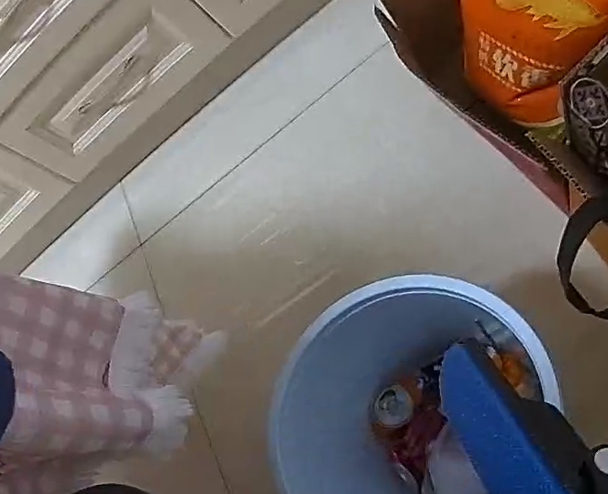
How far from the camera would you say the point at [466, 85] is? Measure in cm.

71.1 cm

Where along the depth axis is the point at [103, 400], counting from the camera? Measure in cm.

33.2 cm

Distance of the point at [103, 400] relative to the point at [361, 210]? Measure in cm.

54.1 cm

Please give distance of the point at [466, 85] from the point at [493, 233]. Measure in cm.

19.7 cm

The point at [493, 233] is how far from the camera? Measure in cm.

70.7 cm

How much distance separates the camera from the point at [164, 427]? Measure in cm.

35.2 cm

